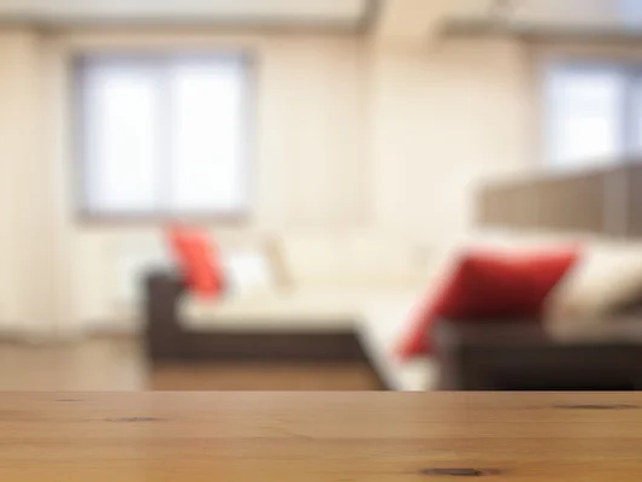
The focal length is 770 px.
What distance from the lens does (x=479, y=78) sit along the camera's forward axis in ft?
19.7

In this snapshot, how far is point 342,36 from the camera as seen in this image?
6067 millimetres

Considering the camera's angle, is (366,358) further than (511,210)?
No

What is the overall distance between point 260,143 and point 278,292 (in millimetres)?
1946

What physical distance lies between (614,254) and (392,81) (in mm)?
3667

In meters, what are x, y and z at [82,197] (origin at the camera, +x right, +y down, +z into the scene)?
(-1.90, -0.35, 6.12)

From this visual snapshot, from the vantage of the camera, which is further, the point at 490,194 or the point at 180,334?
the point at 490,194

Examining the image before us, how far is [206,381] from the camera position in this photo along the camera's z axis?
3.69 m

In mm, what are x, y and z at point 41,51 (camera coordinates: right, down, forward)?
(-2167, -1471, 5940)

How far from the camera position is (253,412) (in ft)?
1.78

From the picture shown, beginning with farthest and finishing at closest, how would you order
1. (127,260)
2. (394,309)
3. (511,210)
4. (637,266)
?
(127,260) → (511,210) → (394,309) → (637,266)

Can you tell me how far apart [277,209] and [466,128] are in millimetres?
1601

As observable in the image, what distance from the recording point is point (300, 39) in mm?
6033

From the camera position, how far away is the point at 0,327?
5.91 metres

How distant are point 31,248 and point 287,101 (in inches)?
90.4

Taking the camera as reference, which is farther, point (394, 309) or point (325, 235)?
point (325, 235)

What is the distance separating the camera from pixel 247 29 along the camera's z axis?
5.99 m

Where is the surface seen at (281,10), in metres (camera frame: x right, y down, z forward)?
(-0.29, -1.67, 5.58)

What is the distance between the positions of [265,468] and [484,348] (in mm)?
1363

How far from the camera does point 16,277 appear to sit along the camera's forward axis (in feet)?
19.2

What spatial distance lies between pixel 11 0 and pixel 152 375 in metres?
3.01

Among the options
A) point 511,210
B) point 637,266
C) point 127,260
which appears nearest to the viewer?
point 637,266

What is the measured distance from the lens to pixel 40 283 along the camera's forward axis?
6025 millimetres
